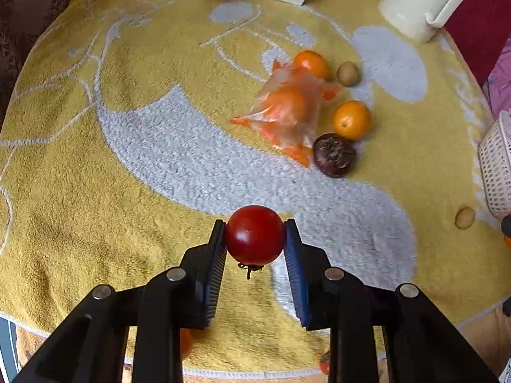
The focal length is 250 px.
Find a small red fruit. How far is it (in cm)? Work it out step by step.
Position in the image: (256, 229)
Edge pixels: (230, 255), (279, 216)
Size in pixels = sqrt((279 - 230)^2 + (255 - 216)^2) = 63 px
Actual size ≈ 2.9 cm
Depth = focal length * actual size / size in pixels = 250 * 2.9 / 63 = 11.5 cm
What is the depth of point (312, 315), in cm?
6.2
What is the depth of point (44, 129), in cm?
20.2
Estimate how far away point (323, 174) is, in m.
0.226
